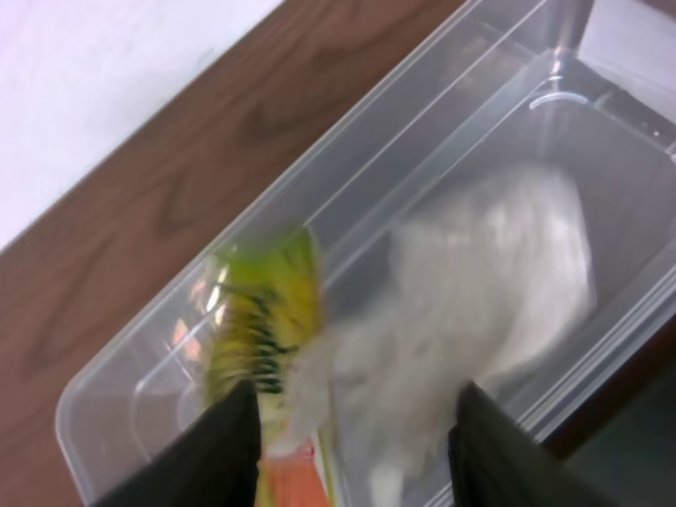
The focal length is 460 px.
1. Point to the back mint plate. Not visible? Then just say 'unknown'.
unknown
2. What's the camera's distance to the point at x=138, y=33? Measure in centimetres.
31.7 cm
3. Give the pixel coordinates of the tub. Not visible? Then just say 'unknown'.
x=658, y=211
